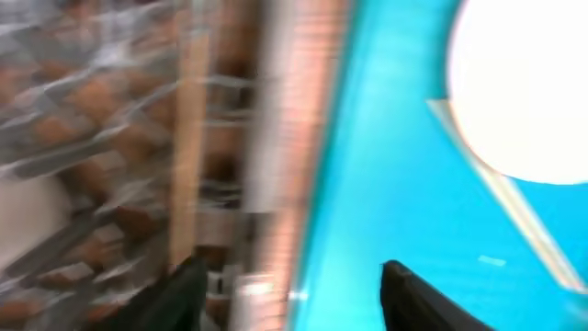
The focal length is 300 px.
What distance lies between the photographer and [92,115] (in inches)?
7.92

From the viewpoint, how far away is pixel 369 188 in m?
0.247

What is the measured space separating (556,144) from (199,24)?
30.5 cm

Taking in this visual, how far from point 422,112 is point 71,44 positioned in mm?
251

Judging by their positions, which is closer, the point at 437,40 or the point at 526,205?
the point at 437,40

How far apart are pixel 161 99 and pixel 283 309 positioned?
19.7 cm

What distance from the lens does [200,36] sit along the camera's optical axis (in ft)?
0.651

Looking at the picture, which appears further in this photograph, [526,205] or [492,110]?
[526,205]

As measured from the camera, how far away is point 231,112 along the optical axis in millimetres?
215

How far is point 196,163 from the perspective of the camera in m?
0.219

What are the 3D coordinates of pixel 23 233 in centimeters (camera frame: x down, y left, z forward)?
(4.8, 19.6, 21.3)

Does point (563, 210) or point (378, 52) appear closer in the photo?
point (378, 52)

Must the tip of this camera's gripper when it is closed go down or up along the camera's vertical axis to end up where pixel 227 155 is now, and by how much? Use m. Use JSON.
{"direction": "up", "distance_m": 0.042}

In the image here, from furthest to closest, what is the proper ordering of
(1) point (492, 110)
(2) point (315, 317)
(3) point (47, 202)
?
(2) point (315, 317)
(1) point (492, 110)
(3) point (47, 202)

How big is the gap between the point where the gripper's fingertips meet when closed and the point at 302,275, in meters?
0.171

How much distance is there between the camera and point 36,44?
0.606 ft

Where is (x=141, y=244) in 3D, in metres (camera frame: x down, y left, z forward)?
(0.059, 0.118, 0.227)

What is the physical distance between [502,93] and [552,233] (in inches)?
6.13

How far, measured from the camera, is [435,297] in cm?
6.8

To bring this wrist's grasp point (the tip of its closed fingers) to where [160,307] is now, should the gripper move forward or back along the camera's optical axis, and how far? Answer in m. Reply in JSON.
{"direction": "back", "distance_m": 0.031}

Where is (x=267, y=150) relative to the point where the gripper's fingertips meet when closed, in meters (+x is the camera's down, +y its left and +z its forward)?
(-0.046, 0.020, 0.131)

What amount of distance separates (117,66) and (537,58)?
315 millimetres

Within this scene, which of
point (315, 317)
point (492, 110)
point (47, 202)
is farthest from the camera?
point (315, 317)

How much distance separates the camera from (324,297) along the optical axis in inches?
10.41

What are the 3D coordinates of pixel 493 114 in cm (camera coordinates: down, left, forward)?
(-4.2, -16.2, 24.0)

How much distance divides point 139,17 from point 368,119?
0.173 meters

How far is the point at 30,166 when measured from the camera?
0.667ft
